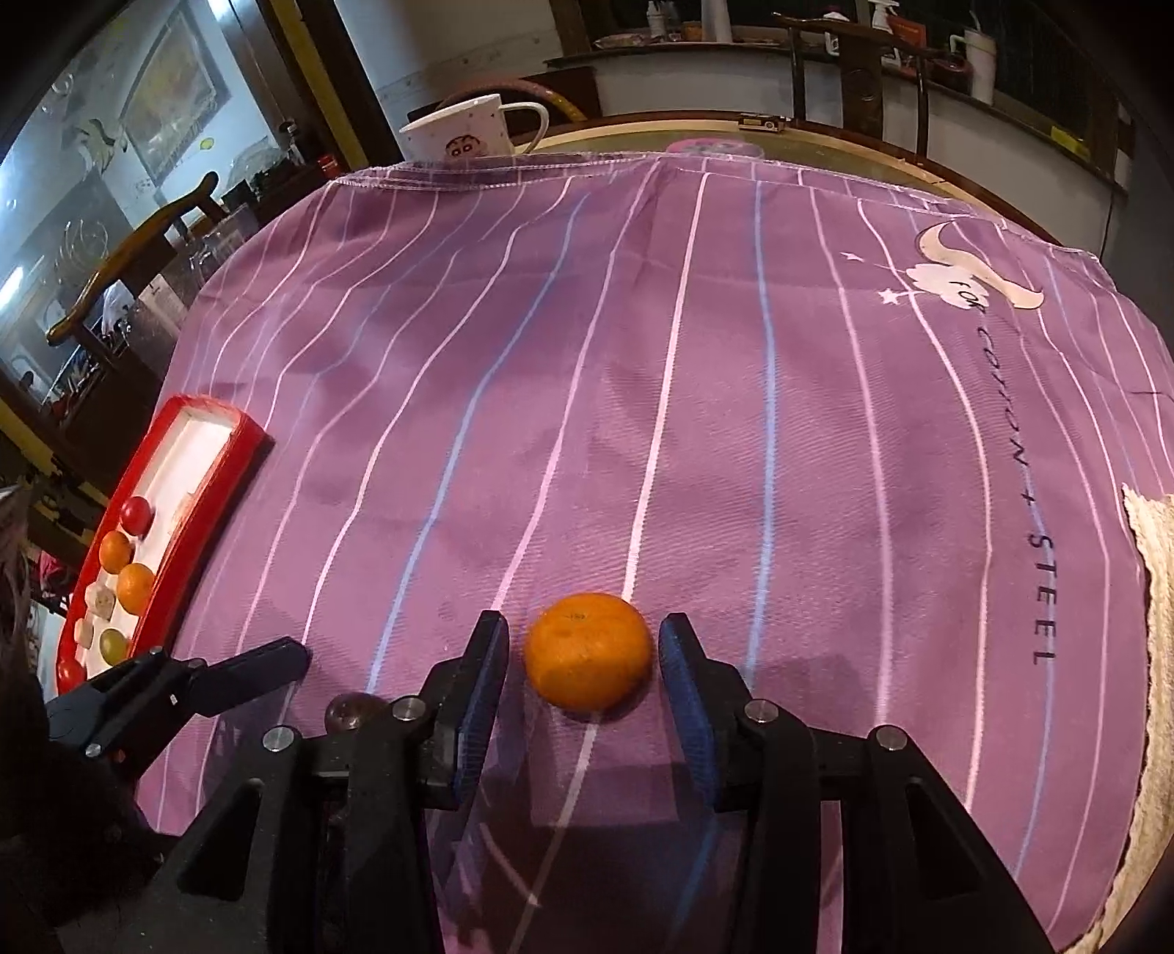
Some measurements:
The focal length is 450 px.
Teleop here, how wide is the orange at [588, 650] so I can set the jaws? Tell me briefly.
0.035 meters or so.

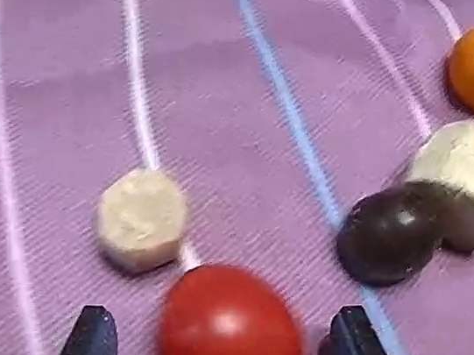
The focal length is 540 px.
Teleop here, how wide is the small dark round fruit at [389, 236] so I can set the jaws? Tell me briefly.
0.029 meters or so.

